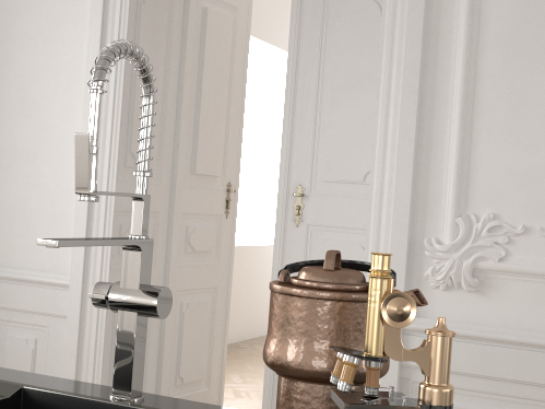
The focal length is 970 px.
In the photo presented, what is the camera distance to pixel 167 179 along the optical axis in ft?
16.0

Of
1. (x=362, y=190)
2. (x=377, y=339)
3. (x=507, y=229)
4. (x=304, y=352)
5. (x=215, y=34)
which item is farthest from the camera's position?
(x=215, y=34)

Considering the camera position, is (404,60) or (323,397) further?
(404,60)

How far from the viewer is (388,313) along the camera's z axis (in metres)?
1.10

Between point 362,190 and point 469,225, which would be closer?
point 469,225

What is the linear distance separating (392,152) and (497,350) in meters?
0.86

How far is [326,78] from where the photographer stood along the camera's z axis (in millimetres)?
4602

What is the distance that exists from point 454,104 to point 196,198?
176 centimetres

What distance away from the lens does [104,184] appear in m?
4.38

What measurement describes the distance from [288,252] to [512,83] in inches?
56.6

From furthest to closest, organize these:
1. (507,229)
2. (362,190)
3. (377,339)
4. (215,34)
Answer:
(215,34) → (362,190) → (507,229) → (377,339)

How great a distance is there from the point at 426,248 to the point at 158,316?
239 centimetres

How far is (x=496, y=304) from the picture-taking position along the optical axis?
3699mm

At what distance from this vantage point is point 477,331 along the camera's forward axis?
12.1ft

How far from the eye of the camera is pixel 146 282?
1.59m

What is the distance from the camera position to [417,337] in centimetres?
379

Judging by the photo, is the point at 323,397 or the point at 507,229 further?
the point at 507,229

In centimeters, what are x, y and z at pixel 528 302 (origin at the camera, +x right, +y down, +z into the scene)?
(96, 37, 365)

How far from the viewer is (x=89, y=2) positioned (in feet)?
14.6

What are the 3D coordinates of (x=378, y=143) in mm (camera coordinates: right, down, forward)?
(425, -244, 3891)

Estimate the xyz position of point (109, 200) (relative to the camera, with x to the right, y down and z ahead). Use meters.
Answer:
(-0.74, -0.02, 4.38)

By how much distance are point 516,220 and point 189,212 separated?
192 centimetres

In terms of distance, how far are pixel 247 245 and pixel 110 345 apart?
3876 millimetres
